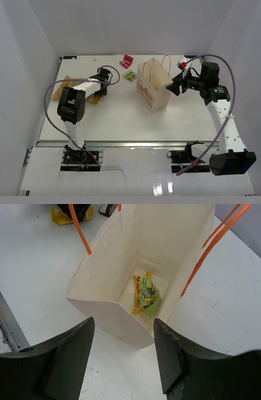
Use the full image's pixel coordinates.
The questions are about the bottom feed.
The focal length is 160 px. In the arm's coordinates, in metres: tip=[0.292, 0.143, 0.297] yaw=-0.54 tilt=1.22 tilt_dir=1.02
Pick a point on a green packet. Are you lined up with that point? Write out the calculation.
Green packet: pixel (146, 296)
Going straight down, the gripper lands at: (123, 345)
Offset right in the picture ≈ 0.053 m
Offset up in the picture ≈ 0.118 m
Picture right, in the arm's axes = (cos(yaw), sin(yaw)) = (cos(-0.54), sin(-0.54)) = (0.858, -0.514)
Picture up, in the arm's axes = (-sin(yaw), cos(yaw)) = (0.514, 0.858)
Move = offset right × picture right + offset up × picture up = 0.053 × (0.858, -0.514) + 0.118 × (0.514, 0.858) = (0.106, 0.074) m
Goal = tip + move = (0.292, 0.143) + (0.106, 0.074) = (0.398, 0.217) m
Distance to move = √(0.106² + 0.074²) = 0.129 m
Lined up (within 0.02 m)? 0.129 ≥ 0.02, so no
